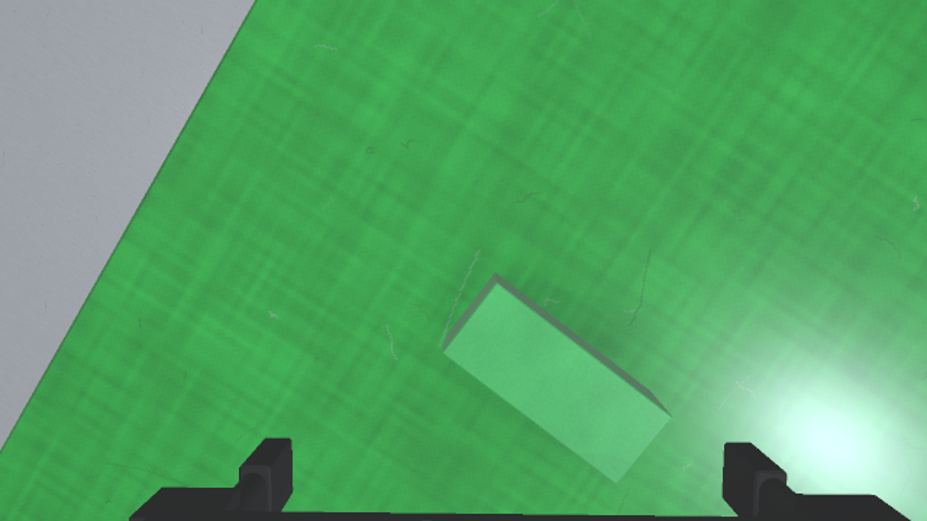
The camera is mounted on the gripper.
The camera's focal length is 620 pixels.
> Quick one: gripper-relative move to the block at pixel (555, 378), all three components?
Right 0.020 m, up 0.008 m, forward 0.054 m
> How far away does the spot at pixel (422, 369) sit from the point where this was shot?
0.242 m
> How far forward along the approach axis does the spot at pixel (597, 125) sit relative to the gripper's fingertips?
0.083 m
